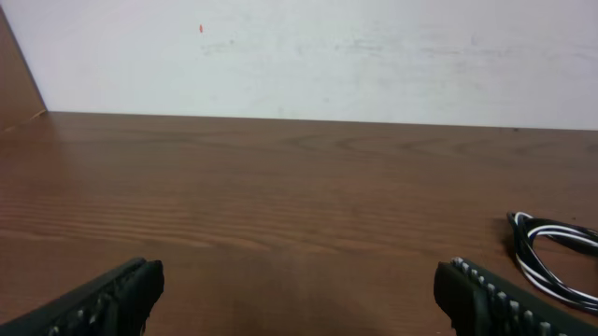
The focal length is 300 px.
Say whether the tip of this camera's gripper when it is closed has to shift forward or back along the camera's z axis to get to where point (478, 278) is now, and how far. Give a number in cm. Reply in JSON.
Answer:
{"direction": "back", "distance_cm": 1.8}

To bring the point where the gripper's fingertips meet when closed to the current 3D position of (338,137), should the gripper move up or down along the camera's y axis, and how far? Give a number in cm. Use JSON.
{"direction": "up", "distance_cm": 8.9}

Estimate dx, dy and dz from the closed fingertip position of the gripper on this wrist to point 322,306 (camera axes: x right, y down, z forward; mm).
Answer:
(20, 88, 170)

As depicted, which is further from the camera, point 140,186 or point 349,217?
point 140,186

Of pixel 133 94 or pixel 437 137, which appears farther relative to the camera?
pixel 133 94

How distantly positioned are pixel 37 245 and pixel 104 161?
0.174m

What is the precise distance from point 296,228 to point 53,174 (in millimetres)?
364

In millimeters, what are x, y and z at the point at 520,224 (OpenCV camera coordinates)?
(236, 60, 323)

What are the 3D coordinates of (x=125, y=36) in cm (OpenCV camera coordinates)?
(-31.9, -23.9, 54.6)

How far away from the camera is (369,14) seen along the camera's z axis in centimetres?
51.3

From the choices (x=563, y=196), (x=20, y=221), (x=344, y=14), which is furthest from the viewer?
(x=344, y=14)

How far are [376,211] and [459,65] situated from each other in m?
0.354

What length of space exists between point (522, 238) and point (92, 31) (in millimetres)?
724

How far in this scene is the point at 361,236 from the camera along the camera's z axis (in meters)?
0.338

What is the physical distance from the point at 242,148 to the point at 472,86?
0.441 meters

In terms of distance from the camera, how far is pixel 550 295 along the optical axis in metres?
0.275

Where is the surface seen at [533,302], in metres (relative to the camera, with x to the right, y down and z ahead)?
(0.051, 0.030, 0.066)

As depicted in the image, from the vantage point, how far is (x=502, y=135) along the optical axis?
574mm

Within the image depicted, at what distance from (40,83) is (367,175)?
65.7cm

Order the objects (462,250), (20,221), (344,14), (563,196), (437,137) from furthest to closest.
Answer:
(437,137)
(344,14)
(563,196)
(20,221)
(462,250)

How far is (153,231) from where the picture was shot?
0.337m

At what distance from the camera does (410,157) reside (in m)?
0.495

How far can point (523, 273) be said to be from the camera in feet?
0.982

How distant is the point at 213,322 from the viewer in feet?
0.822

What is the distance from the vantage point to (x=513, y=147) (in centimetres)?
53.3

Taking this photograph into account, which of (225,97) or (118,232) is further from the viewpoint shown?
(225,97)

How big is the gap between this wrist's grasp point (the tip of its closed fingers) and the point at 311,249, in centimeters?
23.2
